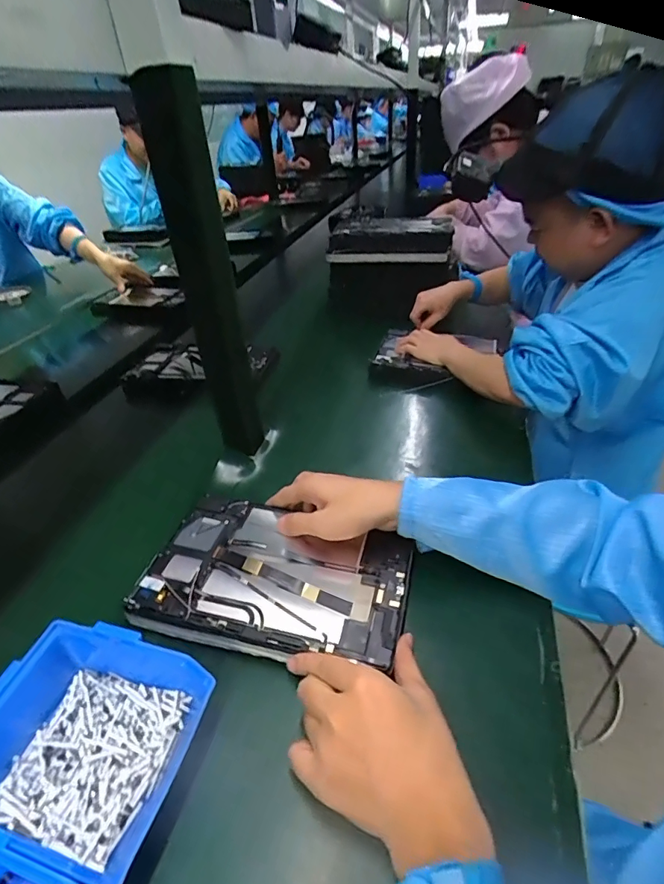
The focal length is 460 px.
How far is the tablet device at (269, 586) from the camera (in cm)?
43.2
